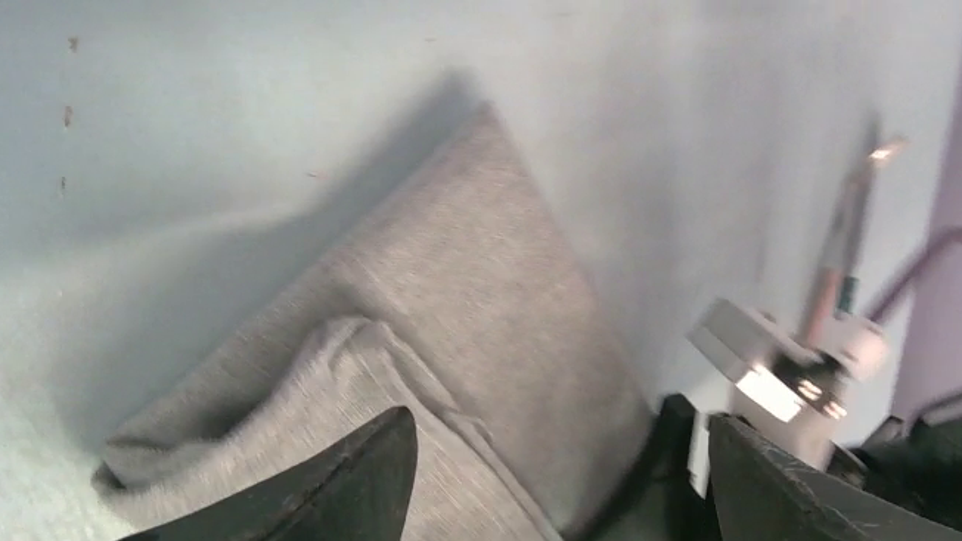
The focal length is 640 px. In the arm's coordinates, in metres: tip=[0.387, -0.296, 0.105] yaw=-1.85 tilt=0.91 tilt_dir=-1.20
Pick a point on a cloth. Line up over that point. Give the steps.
Cloth: at (440, 320)
Going straight down, the gripper lands at: (381, 347)
Offset right in the image ~ 0.026 m
Offset up in the image ~ 0.001 m
Image right, in the arm's axes = (cos(yaw), sin(yaw)) = (cos(-1.85), sin(-1.85)) = (-0.276, -0.961)
Image up, in the arm's axes = (-sin(yaw), cos(yaw)) = (0.961, -0.276)
Move = offset right * image right + offset up * image up = 0.026 * (-0.276, -0.961) + 0.001 * (0.961, -0.276) = (-0.006, -0.025) m
Goal = tip + move = (0.387, -0.296) + (-0.006, -0.025) = (0.381, -0.321) m
Length of the move = sqrt((-0.006)**2 + (-0.025)**2) = 0.026 m
Lined up before the move (within 0.02 m)? 0.026 >= 0.02, so no
